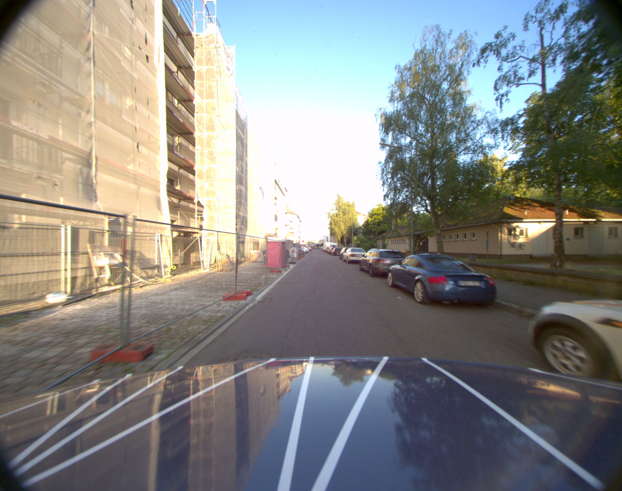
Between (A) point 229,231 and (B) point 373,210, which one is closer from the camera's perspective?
(A) point 229,231

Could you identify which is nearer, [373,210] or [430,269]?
[430,269]

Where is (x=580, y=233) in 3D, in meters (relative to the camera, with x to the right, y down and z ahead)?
(21.44, -1.14, 17.43)

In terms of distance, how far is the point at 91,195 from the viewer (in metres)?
7.16

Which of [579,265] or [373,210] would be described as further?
[373,210]

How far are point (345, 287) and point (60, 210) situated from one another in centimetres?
1025

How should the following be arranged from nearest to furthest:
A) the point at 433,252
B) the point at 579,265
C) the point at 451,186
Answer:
the point at 451,186 < the point at 579,265 < the point at 433,252

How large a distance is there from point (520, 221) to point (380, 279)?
14.3 metres

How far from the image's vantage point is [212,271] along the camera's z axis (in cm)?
1352

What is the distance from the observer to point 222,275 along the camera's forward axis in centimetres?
1252

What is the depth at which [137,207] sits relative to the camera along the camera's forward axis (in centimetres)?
1061

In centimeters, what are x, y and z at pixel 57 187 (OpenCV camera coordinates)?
(-862, -205, 738)

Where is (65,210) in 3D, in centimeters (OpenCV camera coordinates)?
(-863, -131, 762)

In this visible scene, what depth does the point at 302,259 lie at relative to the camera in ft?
89.2

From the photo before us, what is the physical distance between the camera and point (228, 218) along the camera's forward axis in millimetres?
15149

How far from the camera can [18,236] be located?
650 cm

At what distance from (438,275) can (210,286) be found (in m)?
8.36

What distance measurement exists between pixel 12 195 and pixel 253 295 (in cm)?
745

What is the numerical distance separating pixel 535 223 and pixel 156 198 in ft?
88.5

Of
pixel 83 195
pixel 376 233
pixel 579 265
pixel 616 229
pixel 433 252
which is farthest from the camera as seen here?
pixel 376 233

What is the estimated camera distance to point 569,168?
960 cm

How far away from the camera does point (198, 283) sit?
32.3ft

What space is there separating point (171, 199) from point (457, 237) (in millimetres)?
26381
